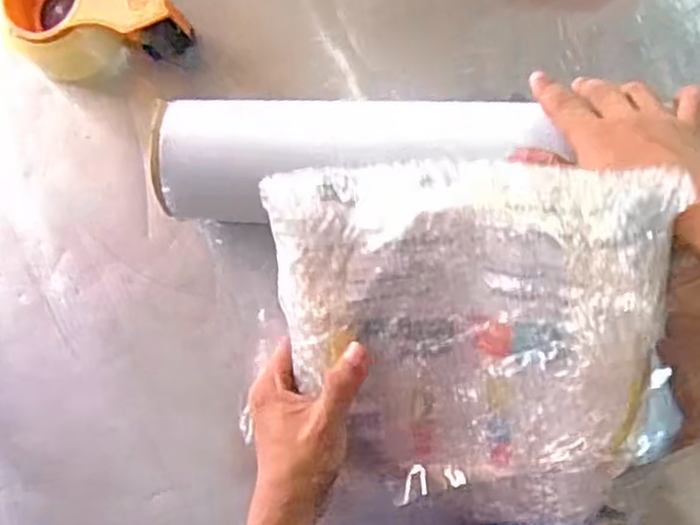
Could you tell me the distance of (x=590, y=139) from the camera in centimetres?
49.3

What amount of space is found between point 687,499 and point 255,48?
3.591 feet

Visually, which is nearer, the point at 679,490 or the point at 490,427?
the point at 490,427

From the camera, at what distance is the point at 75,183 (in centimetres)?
68.7

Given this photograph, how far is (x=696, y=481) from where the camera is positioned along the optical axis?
1295 millimetres

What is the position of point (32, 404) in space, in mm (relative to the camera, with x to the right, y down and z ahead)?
(-290, 130, 655)

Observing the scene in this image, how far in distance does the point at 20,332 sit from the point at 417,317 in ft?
1.247

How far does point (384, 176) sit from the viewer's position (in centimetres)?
48.4

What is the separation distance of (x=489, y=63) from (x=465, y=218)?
24.8 cm

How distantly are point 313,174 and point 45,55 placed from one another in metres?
0.338

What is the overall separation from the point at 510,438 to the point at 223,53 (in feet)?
1.469

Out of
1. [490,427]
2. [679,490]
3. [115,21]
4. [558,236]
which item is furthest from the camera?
[679,490]

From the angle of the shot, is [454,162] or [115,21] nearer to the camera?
[454,162]

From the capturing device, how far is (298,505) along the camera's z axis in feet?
1.535

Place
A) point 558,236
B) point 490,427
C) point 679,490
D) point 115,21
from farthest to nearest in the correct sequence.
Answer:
point 679,490 > point 115,21 > point 490,427 > point 558,236

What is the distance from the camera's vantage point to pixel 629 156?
47.1 centimetres

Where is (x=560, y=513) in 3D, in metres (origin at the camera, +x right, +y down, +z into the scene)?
(0.136, 0.163, 0.470)

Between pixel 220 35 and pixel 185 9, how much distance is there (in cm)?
4.1

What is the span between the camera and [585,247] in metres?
0.431

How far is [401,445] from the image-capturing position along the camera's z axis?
0.512 meters

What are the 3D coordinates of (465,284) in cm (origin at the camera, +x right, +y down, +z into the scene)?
(7.2, 1.5, 46.6)

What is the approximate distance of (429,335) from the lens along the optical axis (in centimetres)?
48.4

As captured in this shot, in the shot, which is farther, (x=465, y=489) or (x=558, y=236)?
(x=465, y=489)
